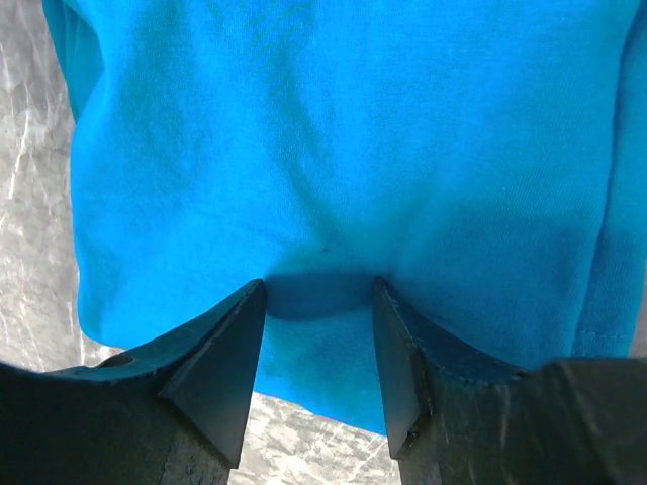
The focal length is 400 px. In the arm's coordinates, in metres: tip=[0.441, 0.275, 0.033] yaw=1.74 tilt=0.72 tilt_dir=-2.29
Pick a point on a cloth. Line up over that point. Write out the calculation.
Cloth: pixel (315, 147)
Going straight down, the gripper lands at: (319, 287)
Offset right in the image ~ -0.001 m
Offset up in the image ~ 0.053 m
Image right, in the arm's axes = (cos(yaw), sin(yaw)) = (cos(1.74), sin(1.74)) = (-0.168, 0.986)
Image up, in the arm's axes = (-sin(yaw), cos(yaw)) = (-0.986, -0.168)
Move = offset right * image right + offset up * image up = -0.001 * (-0.168, 0.986) + 0.053 * (-0.986, -0.168) = (-0.052, -0.010) m
Goal = tip + move = (0.441, 0.275) + (-0.052, -0.010) = (0.389, 0.265) m
Distance to move = sqrt((-0.052)**2 + (-0.010)**2) = 0.053 m
Lined up before moving (within 0.02 m)? 0.053 >= 0.02, so no
